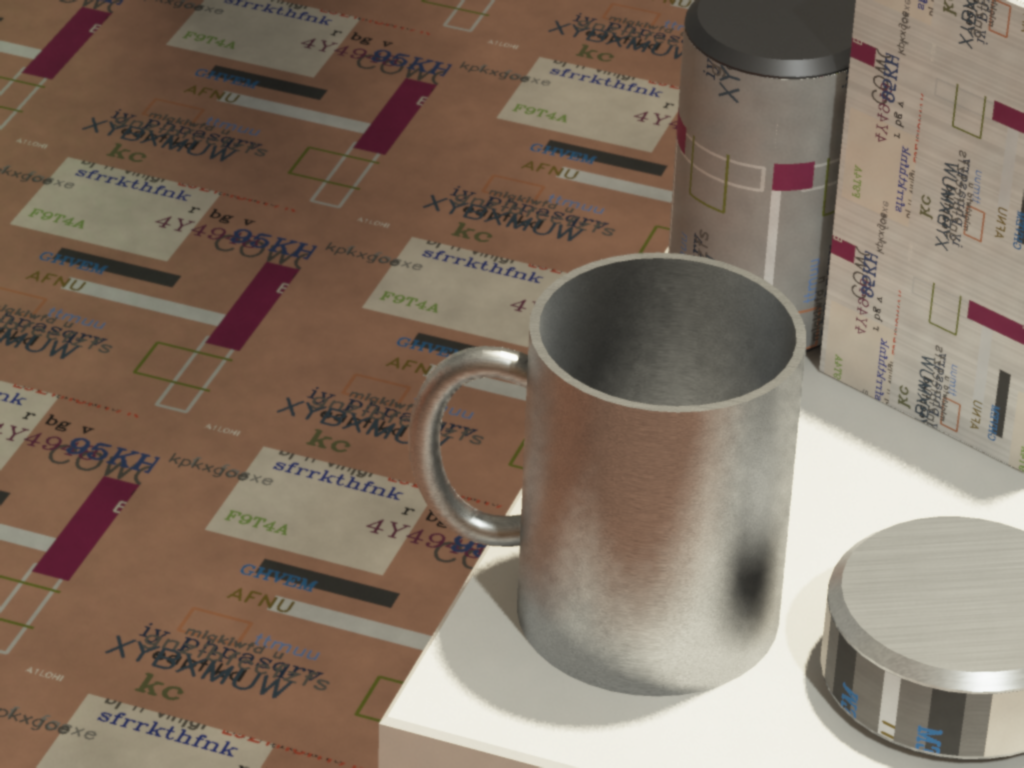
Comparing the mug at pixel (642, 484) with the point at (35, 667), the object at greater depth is the point at (35, 667).
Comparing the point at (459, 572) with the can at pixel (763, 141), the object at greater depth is the point at (459, 572).
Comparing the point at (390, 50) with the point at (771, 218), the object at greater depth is the point at (390, 50).
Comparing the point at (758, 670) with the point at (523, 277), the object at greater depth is the point at (523, 277).
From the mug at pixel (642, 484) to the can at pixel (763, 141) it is 0.2 metres.
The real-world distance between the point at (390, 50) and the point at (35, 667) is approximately 0.8 metres.
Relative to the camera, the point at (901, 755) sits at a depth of 1.2 metres.
